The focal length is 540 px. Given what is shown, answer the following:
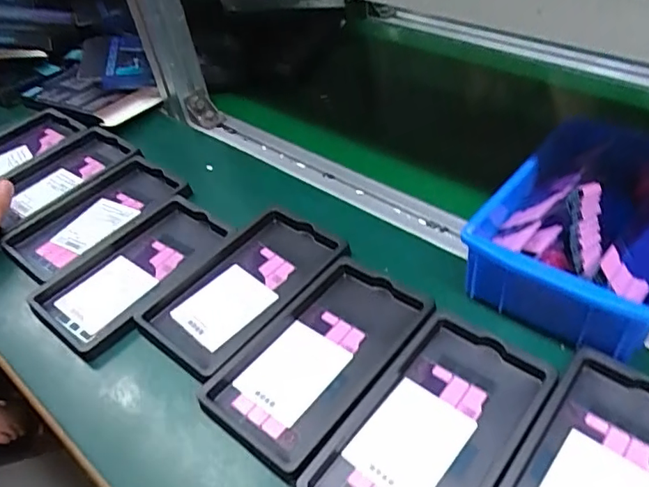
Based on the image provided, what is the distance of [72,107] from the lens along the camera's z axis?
0.649 metres

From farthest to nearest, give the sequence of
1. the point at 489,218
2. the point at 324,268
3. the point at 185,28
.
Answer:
the point at 185,28 > the point at 324,268 > the point at 489,218

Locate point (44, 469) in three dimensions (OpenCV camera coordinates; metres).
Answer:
(-0.576, 0.464, 1.141)

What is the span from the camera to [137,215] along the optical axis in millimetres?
510

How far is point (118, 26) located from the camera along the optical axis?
0.688 meters

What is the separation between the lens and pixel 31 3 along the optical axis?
0.761 meters

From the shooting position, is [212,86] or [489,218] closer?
[489,218]

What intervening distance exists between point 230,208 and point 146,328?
0.230m

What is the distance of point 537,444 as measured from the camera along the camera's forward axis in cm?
31.8

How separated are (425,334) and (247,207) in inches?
11.68

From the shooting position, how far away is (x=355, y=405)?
0.345 metres

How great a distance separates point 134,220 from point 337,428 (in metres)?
0.284

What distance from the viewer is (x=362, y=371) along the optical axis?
36.8 centimetres

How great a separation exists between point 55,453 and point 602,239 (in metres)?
1.154

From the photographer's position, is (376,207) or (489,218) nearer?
(489,218)

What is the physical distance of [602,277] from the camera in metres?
0.325

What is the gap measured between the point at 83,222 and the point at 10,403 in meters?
0.757

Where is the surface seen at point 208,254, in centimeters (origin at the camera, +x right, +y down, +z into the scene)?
(-9.9, 0.9, 47.2)

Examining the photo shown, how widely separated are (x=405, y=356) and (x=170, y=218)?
10.44 inches

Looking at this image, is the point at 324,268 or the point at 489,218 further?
the point at 324,268

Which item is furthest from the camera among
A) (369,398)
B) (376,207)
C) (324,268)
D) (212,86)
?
(212,86)

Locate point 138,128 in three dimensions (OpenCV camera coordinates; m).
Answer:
(-0.224, -0.138, 0.663)

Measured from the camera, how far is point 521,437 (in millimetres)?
318
